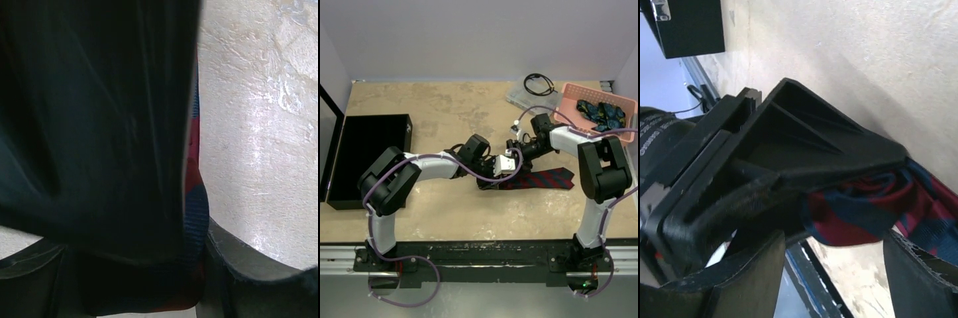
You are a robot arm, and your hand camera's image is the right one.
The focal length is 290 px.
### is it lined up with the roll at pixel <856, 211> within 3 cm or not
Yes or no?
yes

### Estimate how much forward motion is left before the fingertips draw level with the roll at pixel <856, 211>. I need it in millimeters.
15 mm

